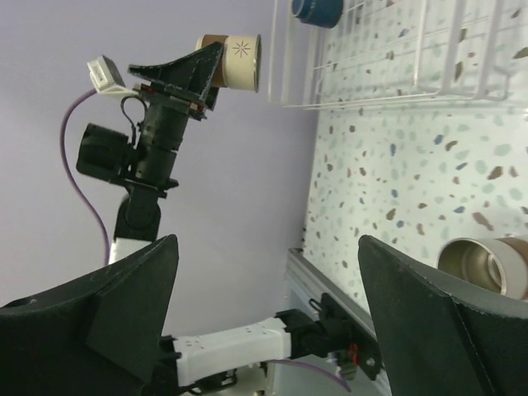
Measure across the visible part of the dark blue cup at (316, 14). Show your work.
Physical size ≈ 9.0 cm
Opposite edges: (293, 14), (341, 14)
Size in pixels = 341 - 293 = 48 px
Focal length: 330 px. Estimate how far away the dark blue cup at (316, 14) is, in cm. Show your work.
Depth = focal length × physical size / size in pixels = 330 × 9.0 / 48 = 61.9 cm
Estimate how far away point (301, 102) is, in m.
0.785
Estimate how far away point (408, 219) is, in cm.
51.2
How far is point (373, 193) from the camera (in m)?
0.586
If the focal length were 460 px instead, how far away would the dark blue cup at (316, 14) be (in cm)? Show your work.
Depth = focal length × physical size / size in pixels = 460 × 9.0 / 48 = 86.2 cm
